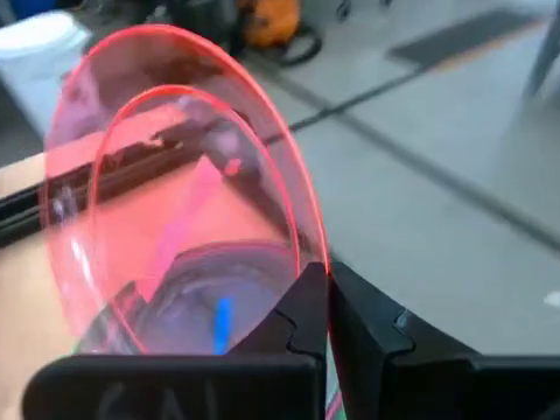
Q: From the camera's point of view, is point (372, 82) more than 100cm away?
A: yes
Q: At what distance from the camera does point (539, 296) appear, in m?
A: 1.272m
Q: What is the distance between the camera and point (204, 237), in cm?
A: 13.6cm
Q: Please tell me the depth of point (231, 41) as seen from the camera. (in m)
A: 2.824m
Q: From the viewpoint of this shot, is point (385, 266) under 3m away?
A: yes
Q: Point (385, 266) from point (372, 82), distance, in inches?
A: 57.9in
